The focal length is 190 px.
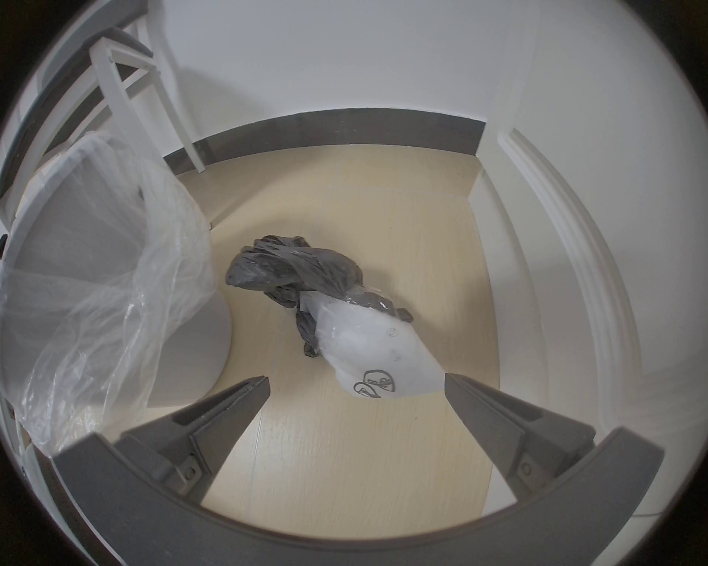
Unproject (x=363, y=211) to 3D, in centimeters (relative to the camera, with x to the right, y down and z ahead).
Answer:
(1.5, -11.5, 29.4)

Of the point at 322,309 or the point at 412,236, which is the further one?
the point at 412,236

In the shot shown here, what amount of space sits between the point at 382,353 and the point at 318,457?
14.5cm

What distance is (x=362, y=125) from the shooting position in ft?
1.213

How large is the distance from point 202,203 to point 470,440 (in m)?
0.661

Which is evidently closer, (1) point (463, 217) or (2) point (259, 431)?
(2) point (259, 431)

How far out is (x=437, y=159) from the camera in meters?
0.366

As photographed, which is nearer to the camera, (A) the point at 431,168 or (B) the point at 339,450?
(B) the point at 339,450

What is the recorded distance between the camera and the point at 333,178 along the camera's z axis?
0.344m

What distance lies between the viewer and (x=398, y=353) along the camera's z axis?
12.2cm

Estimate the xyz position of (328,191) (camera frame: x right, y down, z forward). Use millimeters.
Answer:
(-47, -167, 326)

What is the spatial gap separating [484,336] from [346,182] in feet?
1.097

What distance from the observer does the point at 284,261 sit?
12.5cm

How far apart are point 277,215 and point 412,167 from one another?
28.9cm

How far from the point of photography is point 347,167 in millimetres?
362

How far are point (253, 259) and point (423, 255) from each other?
210 millimetres

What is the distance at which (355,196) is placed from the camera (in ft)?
1.030

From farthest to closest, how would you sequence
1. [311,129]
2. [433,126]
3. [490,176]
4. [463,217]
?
[311,129]
[433,126]
[463,217]
[490,176]

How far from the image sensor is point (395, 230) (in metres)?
0.272

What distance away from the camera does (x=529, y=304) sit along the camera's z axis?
136mm

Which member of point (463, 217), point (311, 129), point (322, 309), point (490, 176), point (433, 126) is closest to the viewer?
point (322, 309)

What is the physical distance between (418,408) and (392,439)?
42 mm

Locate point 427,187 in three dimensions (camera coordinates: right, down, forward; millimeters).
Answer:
(135, -177, 317)
